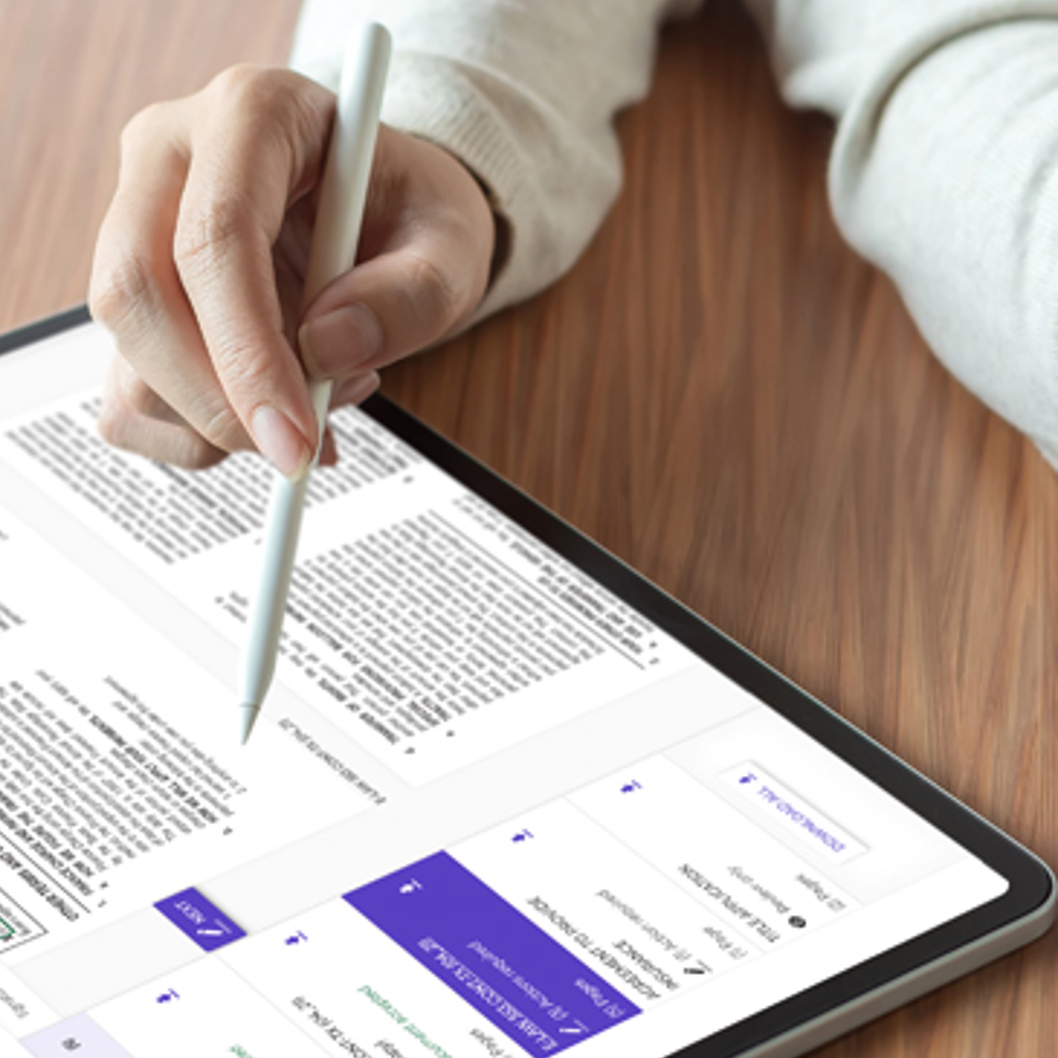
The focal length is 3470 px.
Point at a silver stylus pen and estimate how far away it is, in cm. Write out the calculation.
Location: (323, 268)
Opposite edges: (242, 737), (375, 24)
Size in pixels = sqrt((375 - 242)**2 + (737 - 24)**2) = 725 px
Real size ~ 15.0 cm
Depth = focal length * real size / size in pixels = 3470 * 15.0 / 725 = 71.8 cm
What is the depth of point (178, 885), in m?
0.690
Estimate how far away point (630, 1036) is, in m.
0.667
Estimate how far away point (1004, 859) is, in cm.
70.4
